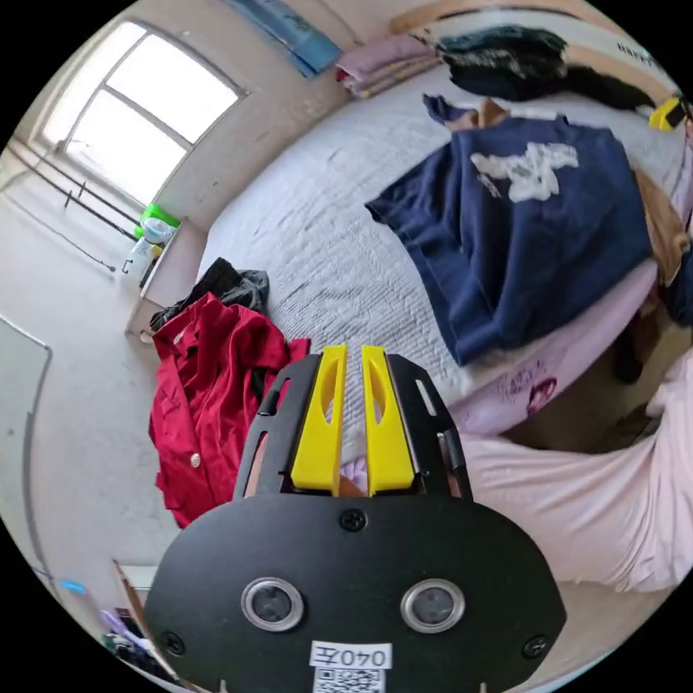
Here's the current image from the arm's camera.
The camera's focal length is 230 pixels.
Please estimate how far the surface at column 366, row 199 lies from the surface at column 161, row 418. Measure in m.
Straight line: 0.762 m.

Quick sanity check: the surface at column 413, row 309 more than 0.4 m out from the camera? (Y/N)
N.

Is the surface at column 313, row 142 nearer the camera than the surface at column 161, row 418 is? (Y/N)
N.

Need depth of the surface at column 366, row 199 from the camera. Measure in m.
0.501 m, roughly.

Between the surface at column 389, row 342 and the surface at column 413, row 309, what's the distance? Measure in m.
I'd say 0.060 m.

Okay, the surface at column 196, row 366 versus the surface at column 389, row 342: which one's closer to the camera?
That would be the surface at column 389, row 342.

What depth would a depth sensor at the camera report for the surface at column 164, row 421? Measure in m.
Roughly 0.453 m.

